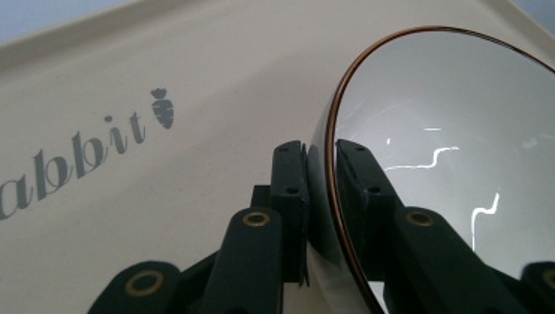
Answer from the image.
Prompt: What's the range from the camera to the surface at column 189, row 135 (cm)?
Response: It's 13.8 cm away.

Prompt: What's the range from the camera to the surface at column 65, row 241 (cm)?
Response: It's 11.1 cm away.

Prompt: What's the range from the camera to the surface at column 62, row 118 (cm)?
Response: It's 12.7 cm away.

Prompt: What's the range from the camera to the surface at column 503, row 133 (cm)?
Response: It's 11.3 cm away.

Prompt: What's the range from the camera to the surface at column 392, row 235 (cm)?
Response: It's 6.7 cm away.

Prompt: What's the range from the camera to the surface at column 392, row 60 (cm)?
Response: It's 9.4 cm away.

